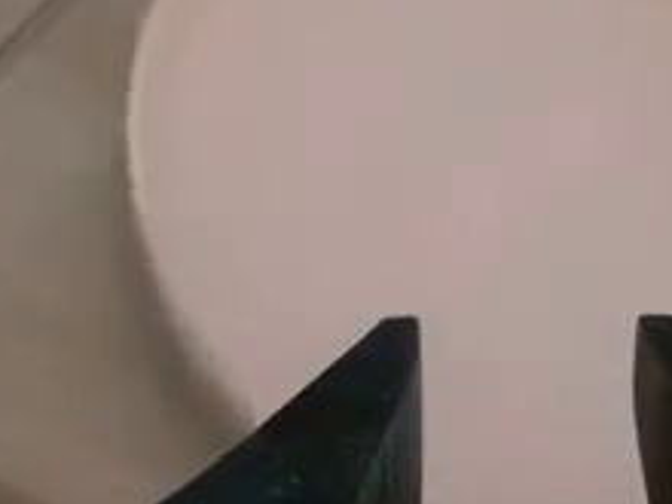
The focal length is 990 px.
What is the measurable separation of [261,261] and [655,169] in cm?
11.4

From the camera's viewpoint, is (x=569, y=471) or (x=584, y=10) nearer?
(x=569, y=471)

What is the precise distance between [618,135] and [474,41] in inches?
1.91

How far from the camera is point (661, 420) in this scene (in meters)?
0.093

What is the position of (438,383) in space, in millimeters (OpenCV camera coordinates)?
(25, 30, 231)

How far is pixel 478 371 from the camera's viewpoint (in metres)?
0.234

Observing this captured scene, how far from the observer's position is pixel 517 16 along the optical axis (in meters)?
0.276

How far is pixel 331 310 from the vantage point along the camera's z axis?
0.766ft

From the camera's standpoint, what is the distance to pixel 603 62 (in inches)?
10.89

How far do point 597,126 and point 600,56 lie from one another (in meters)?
0.023

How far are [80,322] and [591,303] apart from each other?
0.129m

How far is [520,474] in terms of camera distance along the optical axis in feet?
0.727

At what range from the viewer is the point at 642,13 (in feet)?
0.919

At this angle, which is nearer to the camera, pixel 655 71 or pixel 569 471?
pixel 569 471

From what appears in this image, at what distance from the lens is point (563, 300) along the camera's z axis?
0.247m

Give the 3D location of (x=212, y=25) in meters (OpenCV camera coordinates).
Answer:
(-0.029, -0.054, 0.237)

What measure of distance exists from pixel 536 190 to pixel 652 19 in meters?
0.069

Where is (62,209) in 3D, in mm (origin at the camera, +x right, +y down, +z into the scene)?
(-71, -12, 272)

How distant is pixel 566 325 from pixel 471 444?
42 mm

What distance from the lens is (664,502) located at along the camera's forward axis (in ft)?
0.305
